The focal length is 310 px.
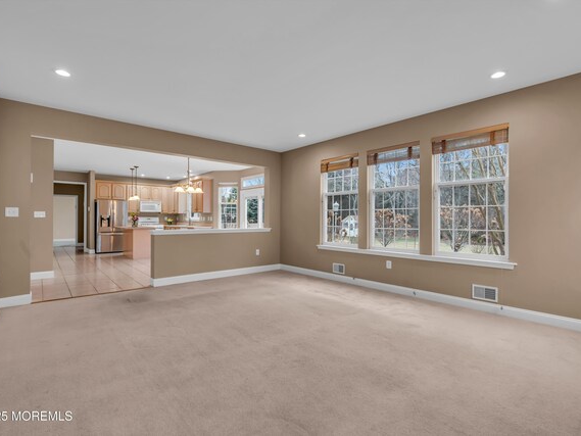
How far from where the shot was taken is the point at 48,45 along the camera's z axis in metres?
2.77

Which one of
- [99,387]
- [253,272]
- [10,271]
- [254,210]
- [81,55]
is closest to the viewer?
[99,387]

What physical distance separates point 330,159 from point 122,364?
4.57 m

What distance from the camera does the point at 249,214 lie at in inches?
369

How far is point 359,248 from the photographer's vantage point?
529 cm

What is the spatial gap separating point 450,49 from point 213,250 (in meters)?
4.86

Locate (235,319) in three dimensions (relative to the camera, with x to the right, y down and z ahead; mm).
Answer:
(-632, 1167, 3575)

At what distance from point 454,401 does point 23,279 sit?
16.7ft

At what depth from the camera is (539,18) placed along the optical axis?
2.31m

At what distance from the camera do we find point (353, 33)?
2.52m

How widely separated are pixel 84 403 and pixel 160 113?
3684mm

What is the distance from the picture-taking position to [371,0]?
214cm

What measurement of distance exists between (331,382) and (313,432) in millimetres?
539

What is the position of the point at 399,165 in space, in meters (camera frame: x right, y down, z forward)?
(1.73, -0.82, 4.83)

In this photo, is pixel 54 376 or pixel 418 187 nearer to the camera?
pixel 54 376

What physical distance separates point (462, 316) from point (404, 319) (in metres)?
0.73

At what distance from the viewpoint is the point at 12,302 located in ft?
13.4

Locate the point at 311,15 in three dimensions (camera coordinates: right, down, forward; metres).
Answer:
(0.16, -1.51, 2.30)

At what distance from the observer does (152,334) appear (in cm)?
313

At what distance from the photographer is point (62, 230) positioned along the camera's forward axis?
39.4ft

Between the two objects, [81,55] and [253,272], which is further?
[253,272]

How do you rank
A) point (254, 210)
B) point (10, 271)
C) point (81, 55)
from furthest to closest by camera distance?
point (254, 210) → point (10, 271) → point (81, 55)

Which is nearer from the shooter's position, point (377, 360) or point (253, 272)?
point (377, 360)
